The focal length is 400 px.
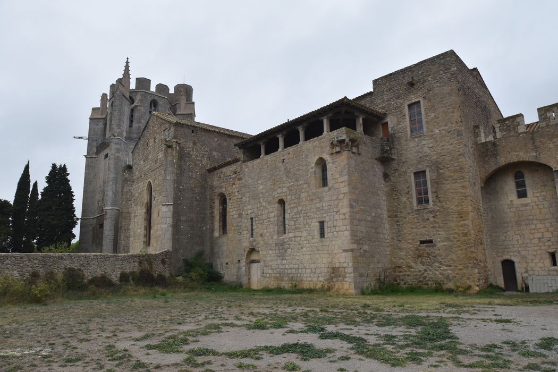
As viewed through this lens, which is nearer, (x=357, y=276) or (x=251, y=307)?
(x=251, y=307)

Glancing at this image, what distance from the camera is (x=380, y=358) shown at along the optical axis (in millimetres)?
5508

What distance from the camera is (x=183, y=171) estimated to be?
24.4 meters

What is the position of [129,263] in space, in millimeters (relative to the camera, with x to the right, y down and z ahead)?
(-7535, 3935, 20422)

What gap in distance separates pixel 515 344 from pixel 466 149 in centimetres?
1213

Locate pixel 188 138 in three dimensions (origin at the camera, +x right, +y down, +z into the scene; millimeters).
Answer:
(-5612, -2963, 25172)

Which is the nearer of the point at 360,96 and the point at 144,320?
the point at 144,320

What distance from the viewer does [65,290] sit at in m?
17.2

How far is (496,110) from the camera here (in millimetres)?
20766

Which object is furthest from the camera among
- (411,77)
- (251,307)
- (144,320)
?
(411,77)

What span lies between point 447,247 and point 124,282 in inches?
589

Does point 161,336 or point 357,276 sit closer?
point 161,336

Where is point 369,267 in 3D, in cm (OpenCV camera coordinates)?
(375, 339, 1681)

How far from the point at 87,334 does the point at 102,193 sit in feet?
117

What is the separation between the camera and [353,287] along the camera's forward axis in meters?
15.9

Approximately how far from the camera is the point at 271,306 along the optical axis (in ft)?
41.9

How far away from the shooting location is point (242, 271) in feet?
71.3

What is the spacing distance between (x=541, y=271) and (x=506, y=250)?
1477 mm

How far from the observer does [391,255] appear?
709 inches

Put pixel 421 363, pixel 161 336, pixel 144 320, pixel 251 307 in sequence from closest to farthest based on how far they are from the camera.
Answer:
pixel 421 363, pixel 161 336, pixel 144 320, pixel 251 307

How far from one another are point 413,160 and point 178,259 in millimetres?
13828

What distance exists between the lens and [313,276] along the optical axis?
17469 millimetres

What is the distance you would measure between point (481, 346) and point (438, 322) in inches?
93.8
